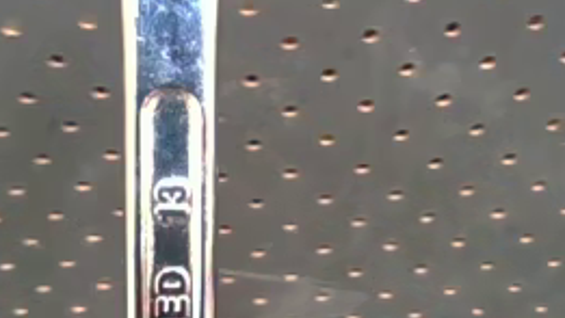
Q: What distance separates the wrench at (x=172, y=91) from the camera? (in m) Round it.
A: That's 0.08 meters.
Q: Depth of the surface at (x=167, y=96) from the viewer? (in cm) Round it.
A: Approximately 8 centimeters.
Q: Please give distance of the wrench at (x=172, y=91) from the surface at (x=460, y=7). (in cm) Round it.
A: I get 18 centimeters.
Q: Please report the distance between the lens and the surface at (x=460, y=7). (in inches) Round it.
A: 9 inches or so.
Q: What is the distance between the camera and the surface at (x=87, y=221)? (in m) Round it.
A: Roughly 0.27 meters.
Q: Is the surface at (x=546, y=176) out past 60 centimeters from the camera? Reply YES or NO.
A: NO
